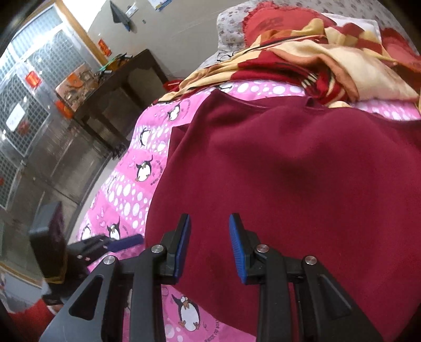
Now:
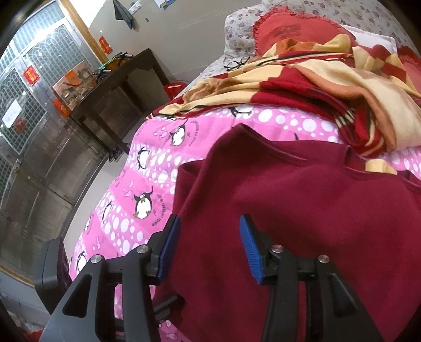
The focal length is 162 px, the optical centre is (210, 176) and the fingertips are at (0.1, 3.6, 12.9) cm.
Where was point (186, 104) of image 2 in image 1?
[181, 90]
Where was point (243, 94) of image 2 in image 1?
[226, 74]
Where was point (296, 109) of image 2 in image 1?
[268, 80]
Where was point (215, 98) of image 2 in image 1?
[204, 80]
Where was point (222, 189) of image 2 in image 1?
[205, 138]
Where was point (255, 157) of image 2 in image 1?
[230, 112]
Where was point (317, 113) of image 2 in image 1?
[286, 81]
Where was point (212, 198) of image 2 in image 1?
[197, 145]
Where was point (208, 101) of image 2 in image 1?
[198, 83]
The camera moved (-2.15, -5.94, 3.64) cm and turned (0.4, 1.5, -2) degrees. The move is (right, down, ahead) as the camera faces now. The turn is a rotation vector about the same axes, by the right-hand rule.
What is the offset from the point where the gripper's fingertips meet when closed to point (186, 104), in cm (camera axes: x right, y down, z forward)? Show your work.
Match in image 1: (181, 90)
Lens distortion: too large to triangulate
Estimated depth ≈ 30.0 cm
Right of the camera ≈ -4.9 cm
Down from the camera ≈ -14.4 cm
From the fingertips = (right, down, depth) - fingertips = (-4.9, -14.4, 30.0) - (0.1, 3.6, 12.9) = (-5.0, -18.0, 17.1) cm
Between the fingers? no
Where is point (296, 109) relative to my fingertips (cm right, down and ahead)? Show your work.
Match in image 1: (268, 80)
Lens distortion: large, but it mostly cancels out here
Without the rotation = (268, 80) rotated by (-0.4, -1.5, 2) degrees = (266, 84)
Disparity in x = 266 - 296 = -30 px
Pixels from centre = 266 - 210 = 56 px
Depth = (focal length · move right - pixels from centre · move ahead) / disparity = (162 · (-2.15) - 56 · 3.64) / (-30) = (-348.3 - 203.84) / (-30) = -552.14 / (-30) = 18.4 cm
Right of the camera ≈ 11.5 cm
Down from the camera ≈ -9.1 cm
From the fingertips = (right, down, depth) - fingertips = (11.5, -9.1, 18.4) - (0.1, 3.6, 12.9) = (11.4, -12.7, 5.5) cm
Between the fingers? no
